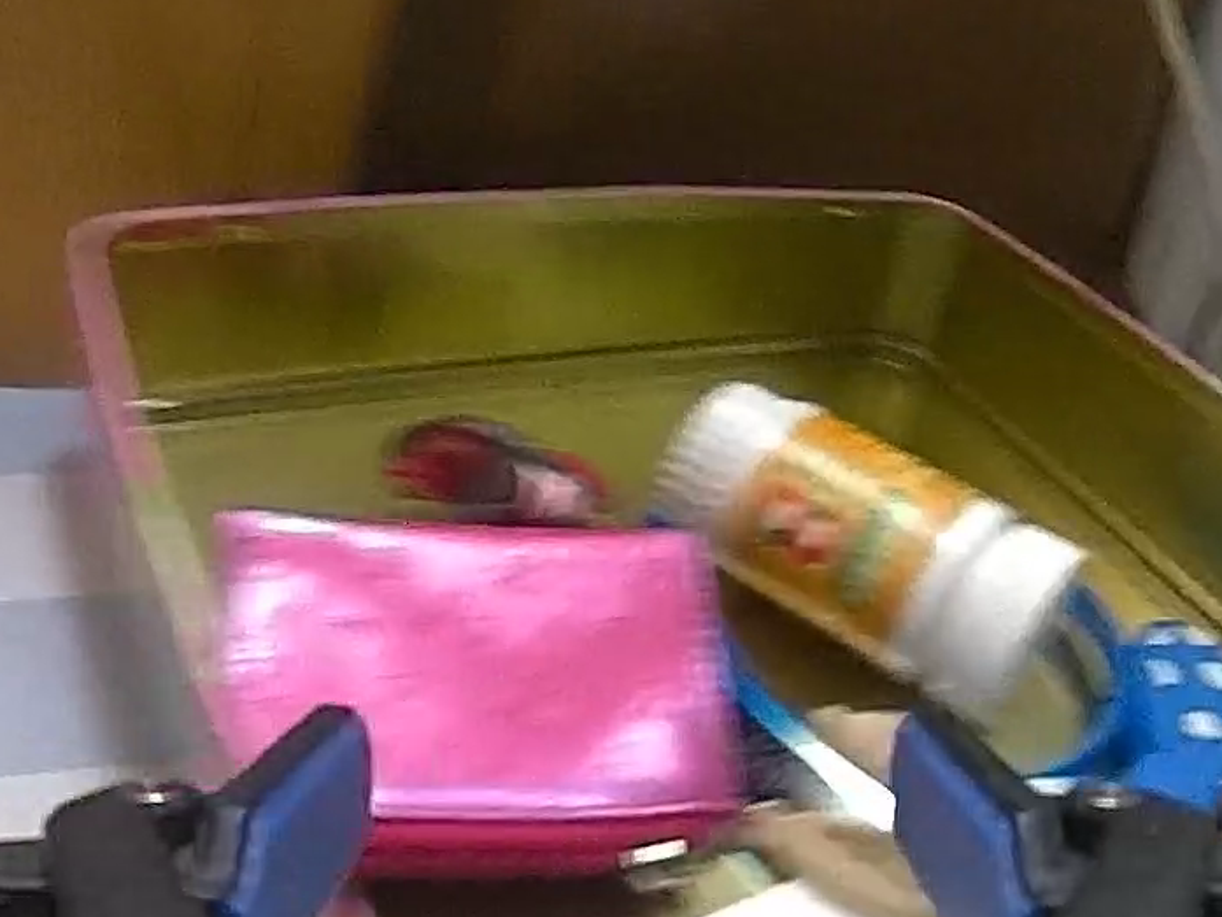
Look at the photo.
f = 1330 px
Query: Would a person facing the camera see the shiny pink wallet to the left of the bottle at 816,512?
Result: no
Query: Would it be false to say the bottle at 816,512 is to the right of the shiny pink wallet from the camera's view?
Result: no
Query: Ranked by vertical place in the image, with rank 1 nearest the top edge, which of the bottle at 816,512 or the shiny pink wallet has the higher-numbered rank?
Result: the shiny pink wallet
